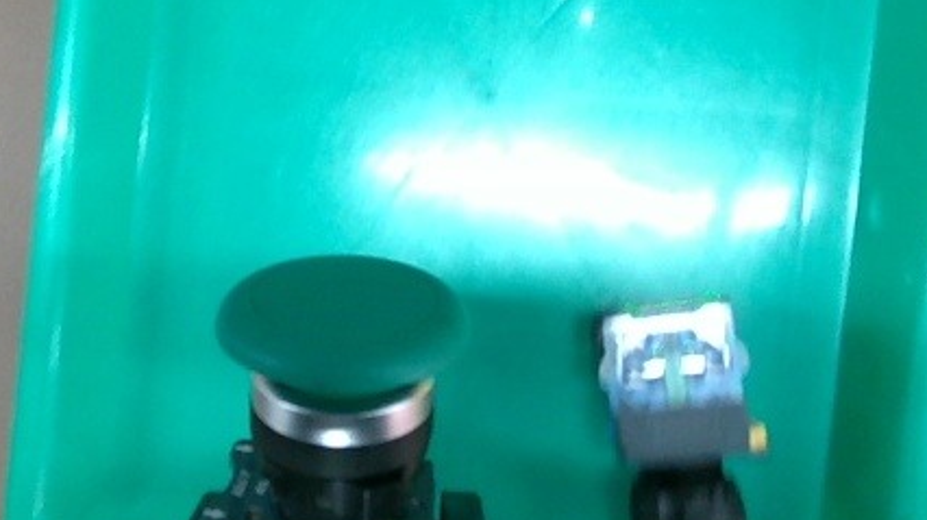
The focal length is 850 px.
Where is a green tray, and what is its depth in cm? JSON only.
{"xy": [579, 16], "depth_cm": 24.3}
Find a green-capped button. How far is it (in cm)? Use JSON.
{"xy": [334, 327], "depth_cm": 13.2}
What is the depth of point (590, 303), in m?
0.241
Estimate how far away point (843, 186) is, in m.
0.231
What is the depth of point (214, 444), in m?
0.257
